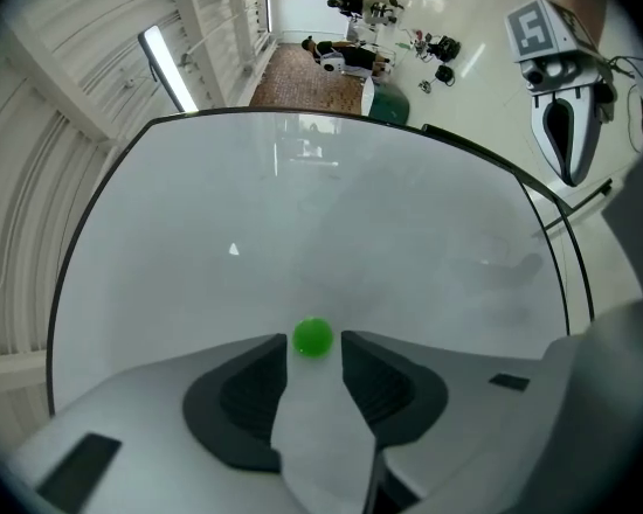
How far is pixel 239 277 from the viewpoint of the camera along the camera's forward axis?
0.15 m

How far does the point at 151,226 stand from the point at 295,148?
0.671 ft

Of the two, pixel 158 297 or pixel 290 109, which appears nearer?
pixel 158 297

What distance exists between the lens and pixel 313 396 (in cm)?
12.3

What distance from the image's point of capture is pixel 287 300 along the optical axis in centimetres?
14.7

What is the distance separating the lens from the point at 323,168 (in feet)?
0.67

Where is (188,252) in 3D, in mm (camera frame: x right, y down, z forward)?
(-130, -2, 148)

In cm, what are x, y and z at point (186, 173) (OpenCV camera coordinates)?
(-17.6, -10.7, 18.0)

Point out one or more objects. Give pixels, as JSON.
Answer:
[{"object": "magnet", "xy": [313, 339]}]

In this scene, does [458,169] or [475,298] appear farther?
[458,169]

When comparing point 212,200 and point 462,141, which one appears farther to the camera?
point 462,141

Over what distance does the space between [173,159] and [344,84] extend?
4.32 metres

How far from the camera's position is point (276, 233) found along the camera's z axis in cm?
16.6

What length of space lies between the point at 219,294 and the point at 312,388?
11.0cm

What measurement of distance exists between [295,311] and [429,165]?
287 millimetres

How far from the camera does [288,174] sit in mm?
193

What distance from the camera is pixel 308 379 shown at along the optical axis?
5.07 inches

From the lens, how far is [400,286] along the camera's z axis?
162mm
